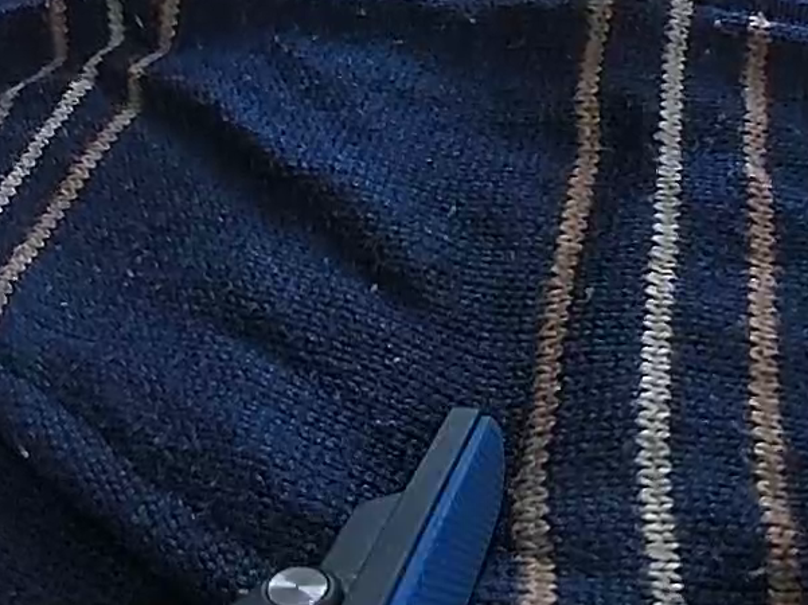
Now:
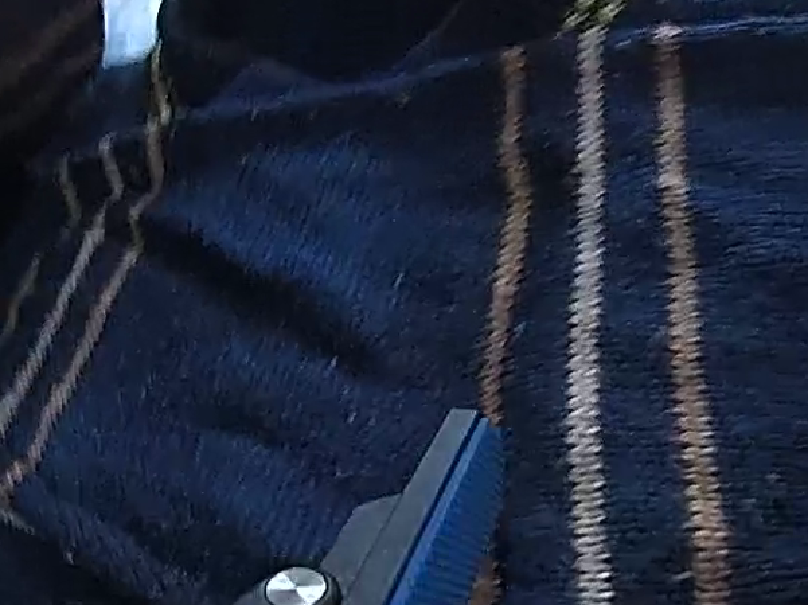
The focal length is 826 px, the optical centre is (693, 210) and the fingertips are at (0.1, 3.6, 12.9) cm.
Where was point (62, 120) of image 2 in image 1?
out of view
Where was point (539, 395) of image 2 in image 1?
[607, 369]
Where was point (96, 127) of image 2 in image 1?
out of view
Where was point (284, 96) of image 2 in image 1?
out of view
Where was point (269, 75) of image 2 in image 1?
out of view
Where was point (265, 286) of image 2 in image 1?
[296, 183]
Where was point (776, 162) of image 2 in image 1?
out of view
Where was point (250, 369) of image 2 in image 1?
[271, 273]
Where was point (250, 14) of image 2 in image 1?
out of view
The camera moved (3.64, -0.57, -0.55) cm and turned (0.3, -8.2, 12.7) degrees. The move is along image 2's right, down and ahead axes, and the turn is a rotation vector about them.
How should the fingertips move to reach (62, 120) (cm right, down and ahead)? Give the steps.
Same point in image 1: out of view, so can't triangulate
Depth by eye ≈ 21.0 cm
Right of the camera ≈ -20.6 cm
Down from the camera ≈ -3.0 cm
From the fingertips = (right, down, depth) − fingertips = (-20.6, -3.0, 21.0) − (0.1, 3.6, 12.9) = (-20.7, -6.6, 8.1) cm
Between the fingers? no
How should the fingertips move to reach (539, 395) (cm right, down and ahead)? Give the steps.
Same point in image 1: (607, 369)
Lens distortion: small
Without the rotation = (607, 369) rotated by (-0.3, 8.2, -12.7) degrees = (762, 375)
Shift in x = 762 − 539 = 223 px
Pixels from centre = 762 − 693 = 69 px
Depth = (focal length × move right − pixels from centre × move ahead) ÷ shift = (826 × 3.64 − 69 × (-0.55)) ÷ 223 = (3006.64 − (-37.95)) ÷ 223 = 3044.59 ÷ 223 = 13.7 cm
Right of the camera = (x − centre x) × depth ÷ focal length = (539 − 693) × 13.7 ÷ 826 = -2.6 cm
Down from the camera = (y − centre y) × depth ÷ focal length = (395 − 210) × 13.7 ÷ 826 = 3.1 cm
From the fingertips = (right, down, depth) − fingertips = (-2.6, 3.1, 13.7) − (0.1, 3.6, 12.9) = (-2.7, -0.5, 0.8) cm
Between the fingers? maybe
